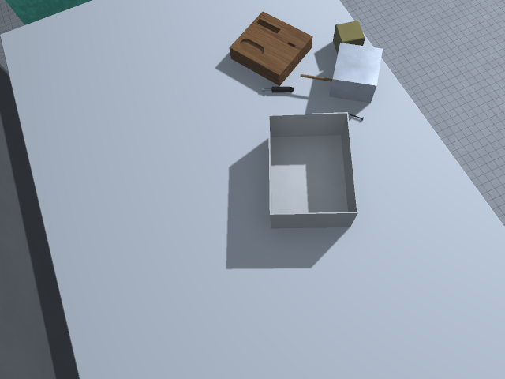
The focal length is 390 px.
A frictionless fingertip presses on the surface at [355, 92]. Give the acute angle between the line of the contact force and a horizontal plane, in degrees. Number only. 0
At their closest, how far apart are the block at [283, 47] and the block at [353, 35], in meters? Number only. 0.041
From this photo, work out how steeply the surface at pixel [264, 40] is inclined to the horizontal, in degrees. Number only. 0
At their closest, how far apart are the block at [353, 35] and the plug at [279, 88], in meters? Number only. 0.103
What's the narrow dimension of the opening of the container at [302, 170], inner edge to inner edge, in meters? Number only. 0.115
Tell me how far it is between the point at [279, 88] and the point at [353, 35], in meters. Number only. 0.153
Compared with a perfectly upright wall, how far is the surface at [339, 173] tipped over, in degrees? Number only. 89
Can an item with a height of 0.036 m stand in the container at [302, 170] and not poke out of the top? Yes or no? yes
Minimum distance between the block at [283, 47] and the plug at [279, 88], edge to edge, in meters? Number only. 0.006
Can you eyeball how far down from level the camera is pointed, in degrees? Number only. 68
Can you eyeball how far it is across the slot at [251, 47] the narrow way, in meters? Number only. 0.024
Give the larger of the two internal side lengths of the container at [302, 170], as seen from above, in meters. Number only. 0.154
